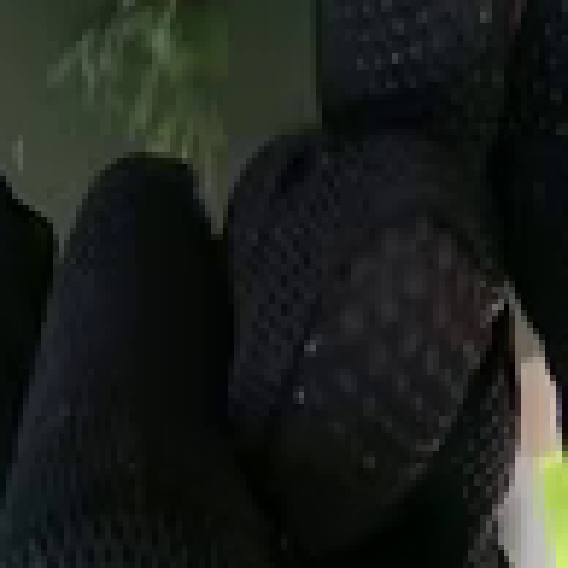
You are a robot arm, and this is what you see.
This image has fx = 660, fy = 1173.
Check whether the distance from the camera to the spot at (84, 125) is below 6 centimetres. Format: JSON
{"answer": false}
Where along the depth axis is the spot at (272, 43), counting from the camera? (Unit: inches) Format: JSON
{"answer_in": 5.6}
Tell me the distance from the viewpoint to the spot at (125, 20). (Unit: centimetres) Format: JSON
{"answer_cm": 13.5}
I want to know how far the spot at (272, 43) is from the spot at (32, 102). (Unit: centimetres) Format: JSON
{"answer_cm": 5.8}
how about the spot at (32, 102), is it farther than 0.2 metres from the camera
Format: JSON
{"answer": false}
